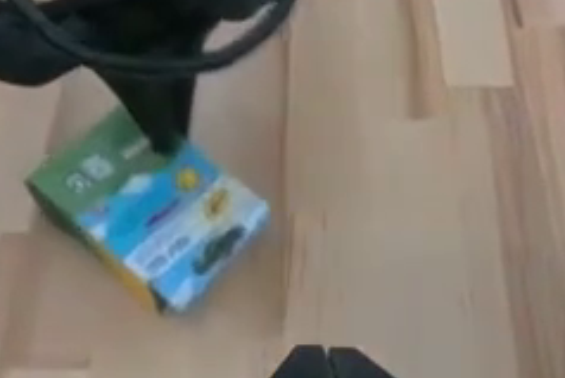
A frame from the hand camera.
The width across the green box works out to 3 in.
